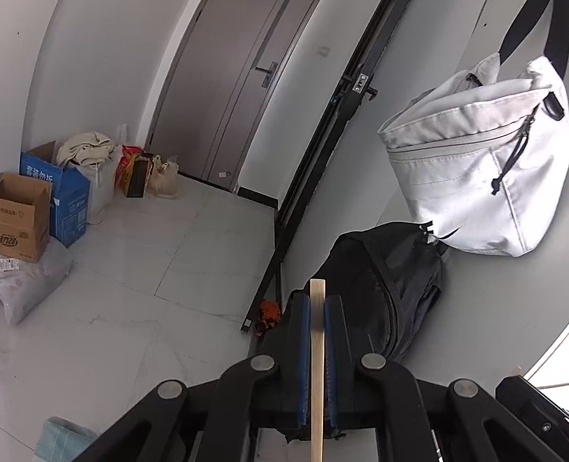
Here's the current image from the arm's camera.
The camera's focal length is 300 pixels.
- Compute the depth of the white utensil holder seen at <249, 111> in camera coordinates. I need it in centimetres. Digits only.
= not in frame
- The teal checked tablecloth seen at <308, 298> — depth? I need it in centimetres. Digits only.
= not in this picture
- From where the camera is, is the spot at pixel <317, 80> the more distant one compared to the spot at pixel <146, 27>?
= yes
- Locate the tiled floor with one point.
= <132, 288>
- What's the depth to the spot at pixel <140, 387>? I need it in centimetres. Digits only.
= 72.8
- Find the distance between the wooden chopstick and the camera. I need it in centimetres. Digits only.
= 10.5
